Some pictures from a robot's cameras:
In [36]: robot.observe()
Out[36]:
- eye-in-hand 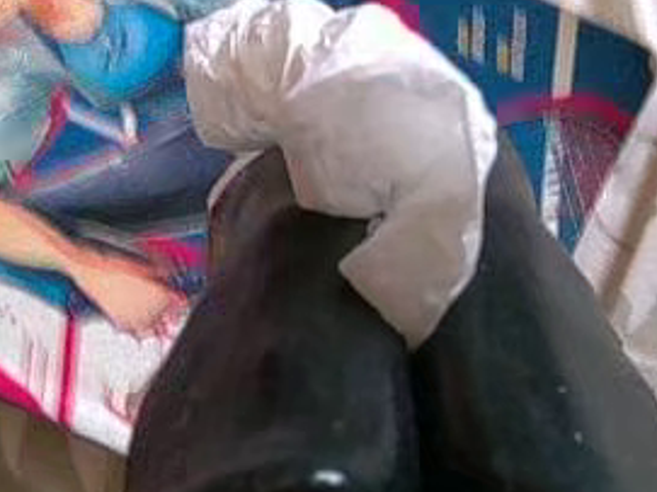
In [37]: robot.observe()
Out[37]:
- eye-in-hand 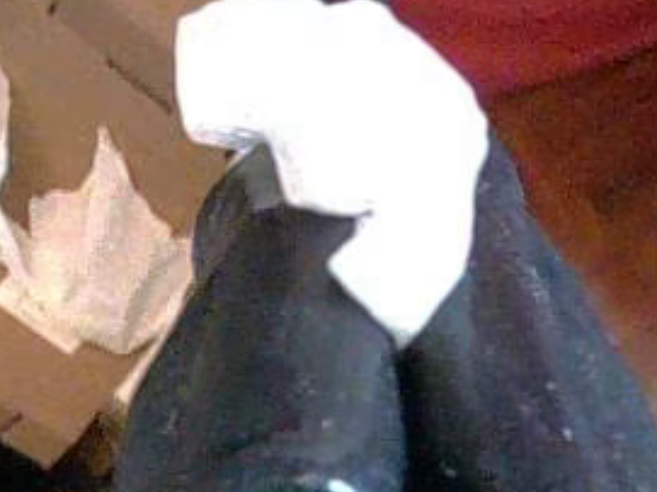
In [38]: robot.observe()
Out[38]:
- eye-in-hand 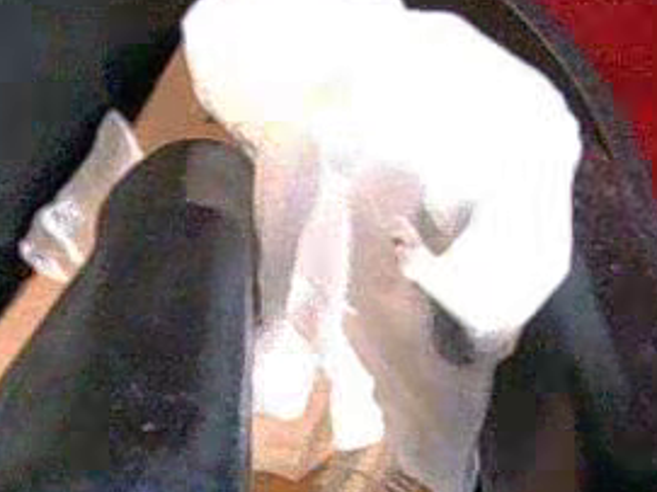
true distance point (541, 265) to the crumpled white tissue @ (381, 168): 0.014 m.
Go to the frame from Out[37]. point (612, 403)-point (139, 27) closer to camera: Point (612, 403).
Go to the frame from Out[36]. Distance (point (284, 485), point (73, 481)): 0.188 m.
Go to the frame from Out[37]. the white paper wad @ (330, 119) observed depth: 0.067 m.
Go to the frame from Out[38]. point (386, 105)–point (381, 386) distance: 0.028 m.
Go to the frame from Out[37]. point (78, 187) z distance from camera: 0.467 m.
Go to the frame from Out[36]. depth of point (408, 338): 0.064 m.
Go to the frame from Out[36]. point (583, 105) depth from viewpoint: 0.238 m.
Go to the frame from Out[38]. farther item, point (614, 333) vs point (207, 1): Point (207, 1).
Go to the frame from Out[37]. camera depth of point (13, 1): 0.456 m.
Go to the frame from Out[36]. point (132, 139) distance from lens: 0.237 m.
